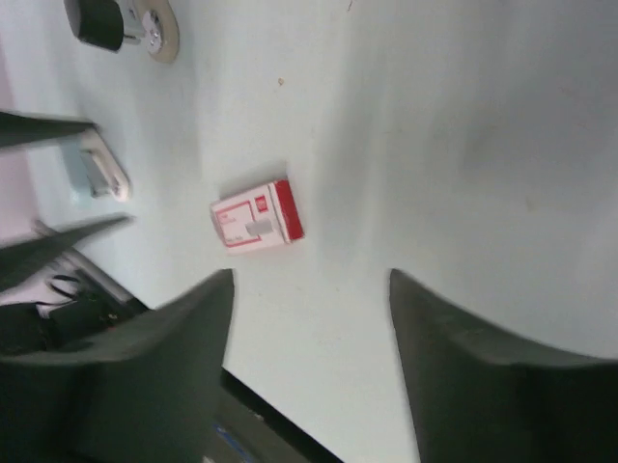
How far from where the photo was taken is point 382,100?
17.8cm

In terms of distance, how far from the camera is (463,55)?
15.0 cm

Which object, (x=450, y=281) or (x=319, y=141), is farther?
(x=319, y=141)

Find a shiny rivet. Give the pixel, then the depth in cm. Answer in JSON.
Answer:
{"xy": [154, 40], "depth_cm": 27.5}

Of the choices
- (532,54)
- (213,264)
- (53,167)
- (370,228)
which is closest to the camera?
(532,54)

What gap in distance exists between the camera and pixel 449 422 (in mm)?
82

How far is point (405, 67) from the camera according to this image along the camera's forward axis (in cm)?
16.7

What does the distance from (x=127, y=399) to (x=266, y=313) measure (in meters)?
0.221

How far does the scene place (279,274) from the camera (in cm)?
26.1

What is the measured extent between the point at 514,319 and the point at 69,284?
2.047 ft

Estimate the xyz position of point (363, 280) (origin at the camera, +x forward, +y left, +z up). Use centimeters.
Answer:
(21.3, -2.8, -2.6)

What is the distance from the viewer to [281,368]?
28.8cm

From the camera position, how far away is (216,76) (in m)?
0.252

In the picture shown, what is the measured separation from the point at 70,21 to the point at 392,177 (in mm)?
231

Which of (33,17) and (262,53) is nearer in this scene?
(262,53)

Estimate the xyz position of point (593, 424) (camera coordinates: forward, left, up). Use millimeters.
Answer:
(45, -34, -23)

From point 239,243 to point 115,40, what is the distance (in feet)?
0.516

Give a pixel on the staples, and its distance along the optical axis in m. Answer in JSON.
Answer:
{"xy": [259, 227], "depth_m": 0.245}

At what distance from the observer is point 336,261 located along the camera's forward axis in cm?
22.3
